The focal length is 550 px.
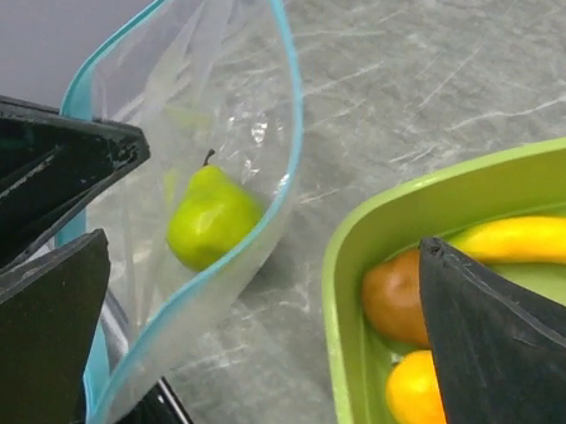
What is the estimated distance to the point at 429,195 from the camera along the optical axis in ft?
1.202

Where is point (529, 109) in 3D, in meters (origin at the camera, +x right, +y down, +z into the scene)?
(0.204, -0.085, 0.449)

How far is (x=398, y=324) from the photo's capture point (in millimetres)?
360

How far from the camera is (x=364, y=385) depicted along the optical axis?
357 mm

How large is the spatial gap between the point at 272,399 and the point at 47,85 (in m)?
0.367

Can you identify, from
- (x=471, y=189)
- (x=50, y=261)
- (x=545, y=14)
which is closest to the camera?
(x=50, y=261)

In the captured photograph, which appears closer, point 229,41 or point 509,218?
point 509,218

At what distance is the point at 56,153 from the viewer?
0.204 m

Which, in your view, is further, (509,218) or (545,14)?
(545,14)

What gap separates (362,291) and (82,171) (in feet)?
0.735

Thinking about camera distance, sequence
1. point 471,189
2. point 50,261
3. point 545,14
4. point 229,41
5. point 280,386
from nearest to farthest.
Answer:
point 50,261
point 471,189
point 280,386
point 545,14
point 229,41

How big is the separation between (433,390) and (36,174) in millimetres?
251

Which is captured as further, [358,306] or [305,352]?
[305,352]

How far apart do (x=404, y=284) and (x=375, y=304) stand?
24 mm

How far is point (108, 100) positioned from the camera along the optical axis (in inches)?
22.70

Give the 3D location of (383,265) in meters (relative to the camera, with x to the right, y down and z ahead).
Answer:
(0.068, 0.036, 0.379)

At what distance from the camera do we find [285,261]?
44.8 cm

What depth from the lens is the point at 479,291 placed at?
0.340 ft

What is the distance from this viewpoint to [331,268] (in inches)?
13.83

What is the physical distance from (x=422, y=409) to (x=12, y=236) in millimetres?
244

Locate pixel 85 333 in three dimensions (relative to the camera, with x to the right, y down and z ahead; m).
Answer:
(-0.048, 0.030, 0.135)

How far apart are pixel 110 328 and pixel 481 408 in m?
0.407

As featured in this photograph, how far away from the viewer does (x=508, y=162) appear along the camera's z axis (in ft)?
1.160
